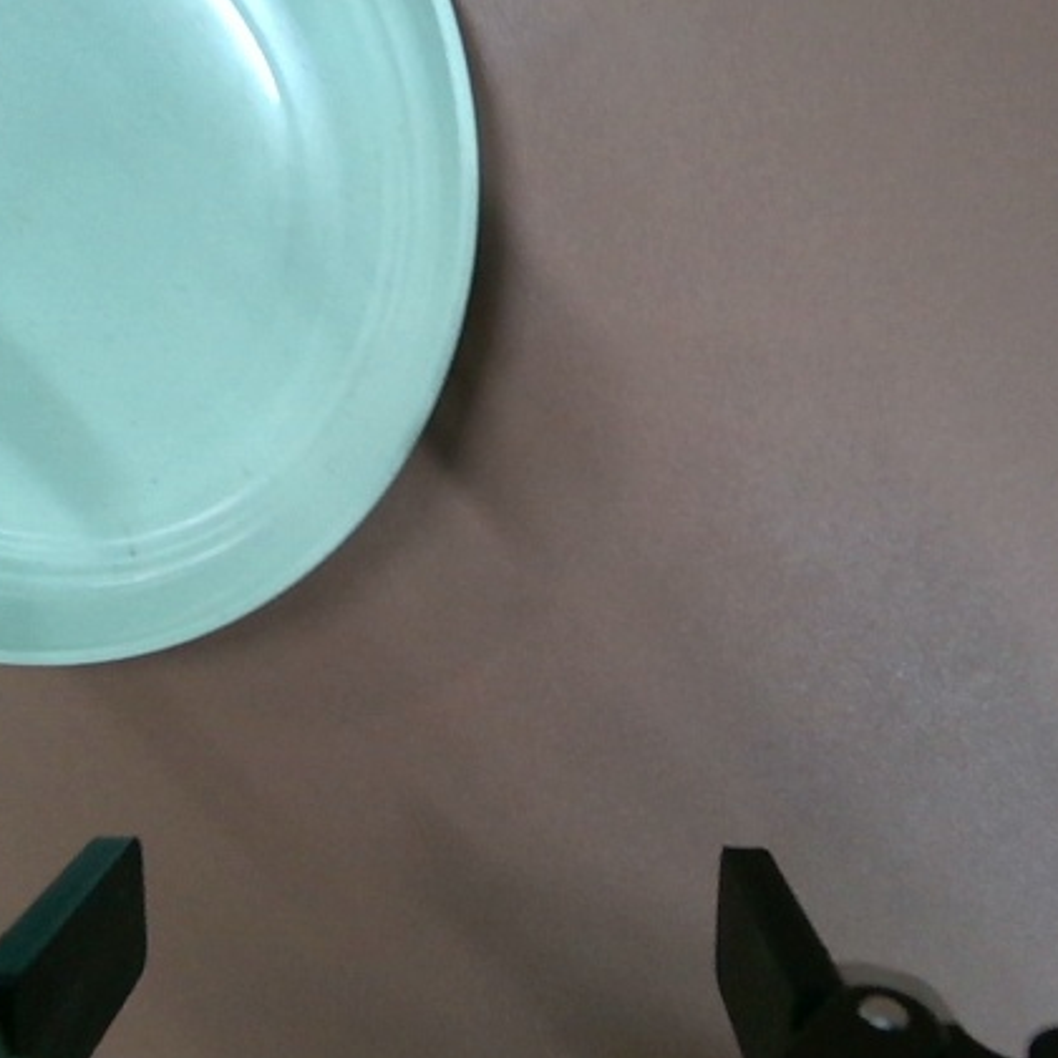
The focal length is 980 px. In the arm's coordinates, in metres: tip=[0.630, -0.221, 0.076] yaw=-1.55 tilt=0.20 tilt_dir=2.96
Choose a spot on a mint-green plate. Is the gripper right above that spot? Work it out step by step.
Mint-green plate: at (79, 238)
Spot straight below the gripper: (464, 696)
Offset right in the picture ≈ -0.079 m
Offset up in the picture ≈ 0.110 m
Picture right, in the arm's axes = (cos(yaw), sin(yaw)) = (cos(-1.55), sin(-1.55)) = (0.021, -1.000)
Picture up, in the arm's axes = (-sin(yaw), cos(yaw)) = (1.000, 0.021)
Move = offset right × picture right + offset up × picture up = -0.079 × (0.021, -1.000) + 0.110 × (1.000, 0.021) = (0.108, 0.081) m
Goal = tip + move = (0.630, -0.221) + (0.108, 0.081) = (0.738, -0.140) m
Distance to move = √(0.108² + 0.081²) = 0.135 m
Lined up (within 0.02 m)? 0.135 ≥ 0.02, so no
